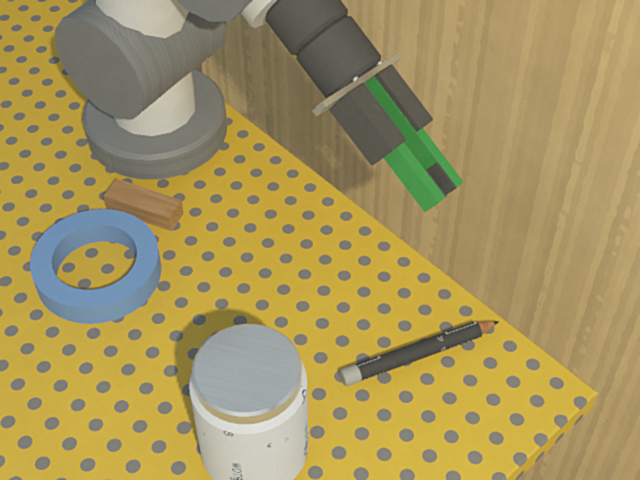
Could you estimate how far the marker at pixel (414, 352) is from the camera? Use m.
0.885 metres
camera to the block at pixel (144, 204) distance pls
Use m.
0.989 metres
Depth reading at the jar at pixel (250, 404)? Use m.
0.731 metres
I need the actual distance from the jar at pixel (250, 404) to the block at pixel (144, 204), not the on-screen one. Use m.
0.320 metres
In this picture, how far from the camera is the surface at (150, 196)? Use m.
0.995 metres
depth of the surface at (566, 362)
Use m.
1.277 metres
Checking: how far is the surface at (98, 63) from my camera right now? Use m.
0.947 metres
